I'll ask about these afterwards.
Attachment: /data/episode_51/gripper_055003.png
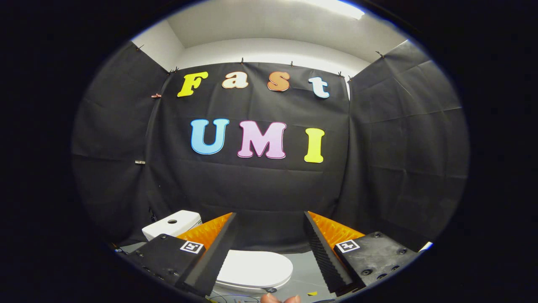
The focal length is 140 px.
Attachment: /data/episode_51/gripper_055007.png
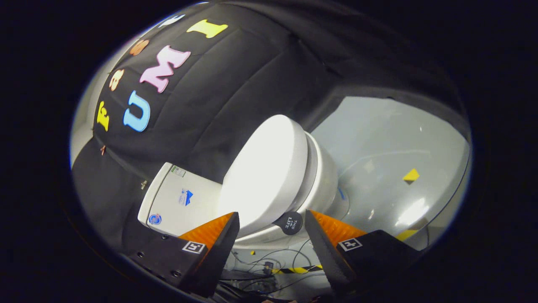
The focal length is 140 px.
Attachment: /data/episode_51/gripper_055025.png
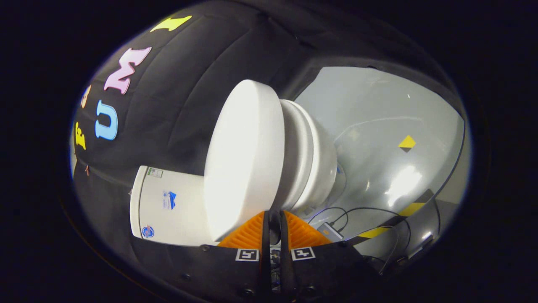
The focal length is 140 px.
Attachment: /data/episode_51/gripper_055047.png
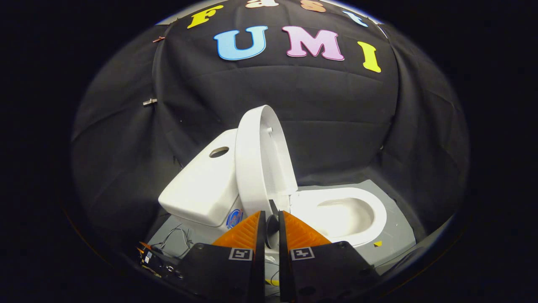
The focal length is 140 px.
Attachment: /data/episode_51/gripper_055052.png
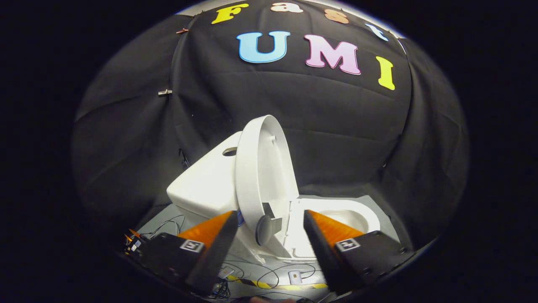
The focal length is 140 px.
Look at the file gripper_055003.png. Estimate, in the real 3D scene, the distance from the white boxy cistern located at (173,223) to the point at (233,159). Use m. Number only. 0.659
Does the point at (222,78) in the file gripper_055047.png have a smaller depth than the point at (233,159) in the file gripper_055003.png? yes
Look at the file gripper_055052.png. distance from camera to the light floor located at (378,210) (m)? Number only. 0.792
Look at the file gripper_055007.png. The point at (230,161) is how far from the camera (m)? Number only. 1.045
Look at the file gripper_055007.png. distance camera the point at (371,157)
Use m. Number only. 0.376
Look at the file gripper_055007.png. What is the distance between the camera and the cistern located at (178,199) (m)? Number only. 0.414
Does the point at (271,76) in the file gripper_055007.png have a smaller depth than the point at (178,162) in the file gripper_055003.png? yes
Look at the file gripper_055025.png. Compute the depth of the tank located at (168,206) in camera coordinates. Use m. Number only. 0.334
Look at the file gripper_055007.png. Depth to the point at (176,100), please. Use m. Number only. 0.635
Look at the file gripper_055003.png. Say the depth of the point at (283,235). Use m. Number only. 0.995
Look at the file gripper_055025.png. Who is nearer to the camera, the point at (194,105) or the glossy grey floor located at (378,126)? glossy grey floor located at (378,126)
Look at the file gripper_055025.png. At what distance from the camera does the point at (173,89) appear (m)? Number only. 0.516
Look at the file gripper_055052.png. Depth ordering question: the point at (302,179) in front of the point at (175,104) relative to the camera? no
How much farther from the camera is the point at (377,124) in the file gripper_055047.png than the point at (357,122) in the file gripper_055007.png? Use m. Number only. 0.267
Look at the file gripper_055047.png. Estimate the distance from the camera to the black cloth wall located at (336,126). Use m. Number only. 0.817
